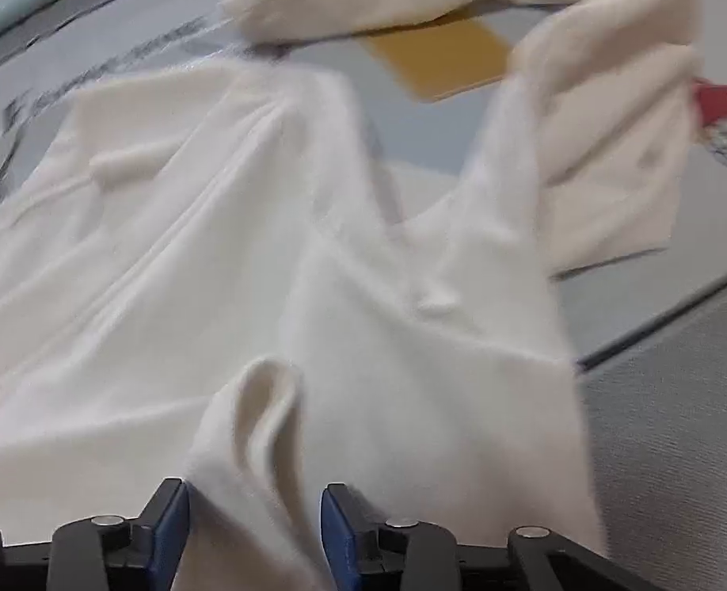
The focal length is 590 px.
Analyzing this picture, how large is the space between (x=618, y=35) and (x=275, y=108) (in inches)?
5.30

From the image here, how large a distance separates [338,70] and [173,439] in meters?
0.18

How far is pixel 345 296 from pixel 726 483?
14.0cm

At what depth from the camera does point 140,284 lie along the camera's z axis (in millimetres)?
200

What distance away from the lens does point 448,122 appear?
24.2 cm

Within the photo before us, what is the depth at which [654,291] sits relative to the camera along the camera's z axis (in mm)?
198

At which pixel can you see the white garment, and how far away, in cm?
(119, 300), 20.1 cm

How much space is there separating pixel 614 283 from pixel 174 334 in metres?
0.15

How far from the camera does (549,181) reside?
0.22m

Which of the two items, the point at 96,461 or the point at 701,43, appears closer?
the point at 96,461

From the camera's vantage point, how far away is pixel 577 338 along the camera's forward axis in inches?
7.58

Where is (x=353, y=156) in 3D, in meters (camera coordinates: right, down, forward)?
(-0.002, -0.047, 0.196)

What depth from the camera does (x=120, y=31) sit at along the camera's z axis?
0.30 metres

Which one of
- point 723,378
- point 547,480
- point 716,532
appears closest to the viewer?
point 547,480

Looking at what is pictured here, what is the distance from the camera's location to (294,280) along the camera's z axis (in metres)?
0.19

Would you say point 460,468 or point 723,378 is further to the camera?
point 723,378

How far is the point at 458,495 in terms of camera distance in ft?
0.45

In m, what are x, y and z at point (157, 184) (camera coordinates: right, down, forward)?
(-0.081, -0.046, 0.226)
